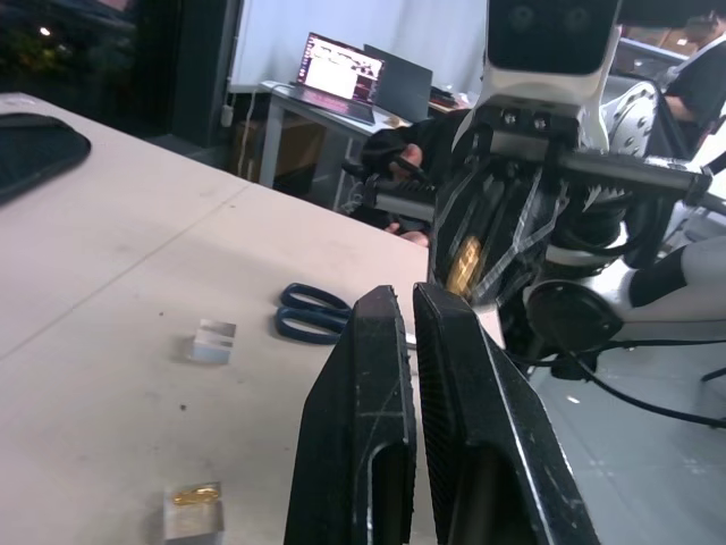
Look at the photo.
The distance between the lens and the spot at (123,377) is 0.308 m.
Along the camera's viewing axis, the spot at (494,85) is 0.165 m out.
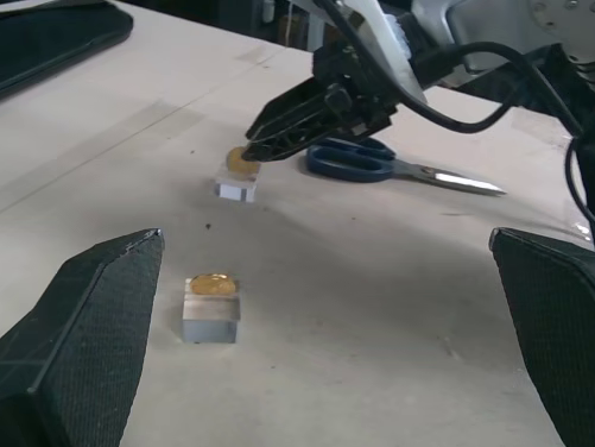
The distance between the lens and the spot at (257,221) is 0.325 m.
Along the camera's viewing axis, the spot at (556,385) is 0.079 m out.
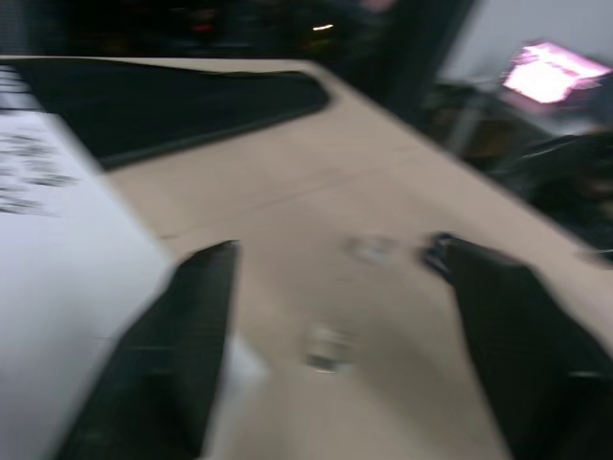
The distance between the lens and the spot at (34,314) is 0.103 m.
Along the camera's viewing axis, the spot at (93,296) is 0.113 m out.
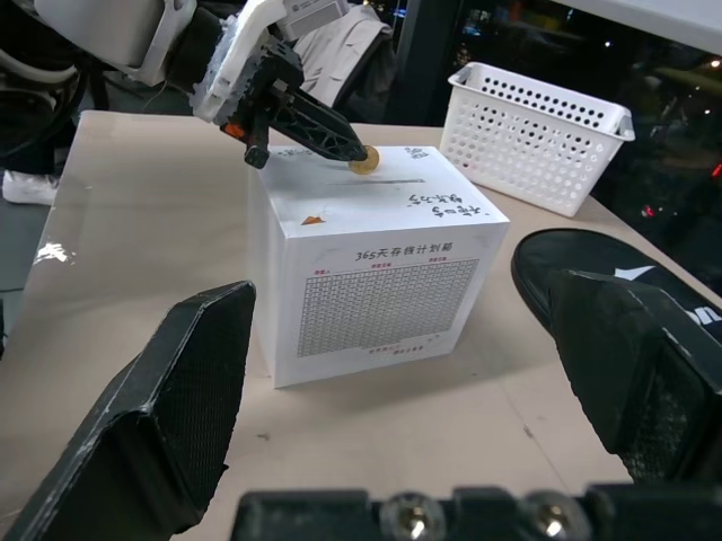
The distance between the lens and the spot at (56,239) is 0.431 m.
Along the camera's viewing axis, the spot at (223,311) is 0.081 m out.
